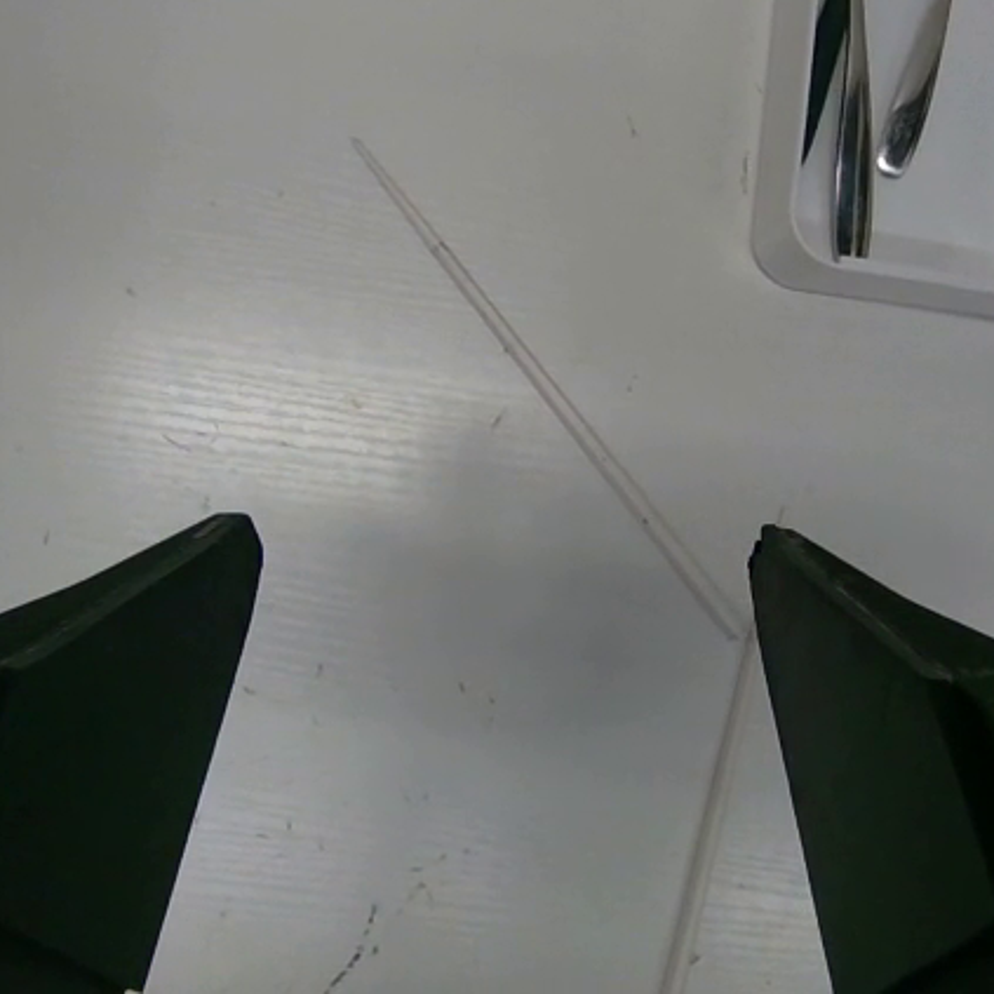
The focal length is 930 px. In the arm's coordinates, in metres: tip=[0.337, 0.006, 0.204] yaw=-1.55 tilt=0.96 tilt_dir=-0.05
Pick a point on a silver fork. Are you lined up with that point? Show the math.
Silver fork: pixel (915, 102)
Spot straight below the gripper: (469, 523)
Gap right in the picture ~ 0.168 m
Gap up in the picture ~ 0.162 m
Picture right, in the arm's axes = (cos(yaw), sin(yaw)) = (cos(-1.55), sin(-1.55)) = (0.021, -1.000)
Picture up, in the arm's axes = (-sin(yaw), cos(yaw)) = (1.000, 0.021)
Move = gap right * picture right + gap up * picture up = 0.168 * (0.021, -1.000) + 0.162 * (1.000, 0.021) = (0.166, -0.165) m
New position = tip + move = (0.337, 0.006) + (0.166, -0.165) = (0.503, -0.159) m
Length of the move = sqrt(0.166**2 + (-0.165)**2) = 0.234 m
Lined up (within 0.02 m)? 0.234 >= 0.02, so no
